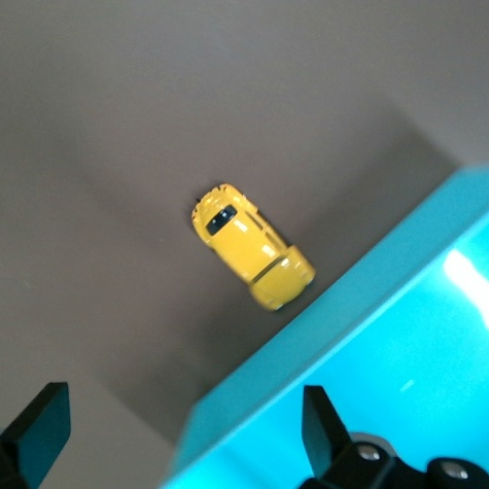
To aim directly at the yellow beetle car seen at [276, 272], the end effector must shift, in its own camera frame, up.
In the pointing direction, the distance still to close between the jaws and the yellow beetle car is 13.5 cm.
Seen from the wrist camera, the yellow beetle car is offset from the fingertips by 5.7 cm right.
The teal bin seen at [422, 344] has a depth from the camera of 32.9 cm.
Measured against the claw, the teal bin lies right.
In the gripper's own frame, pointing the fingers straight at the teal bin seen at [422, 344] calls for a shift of 18.4 cm right and 3.9 cm down.
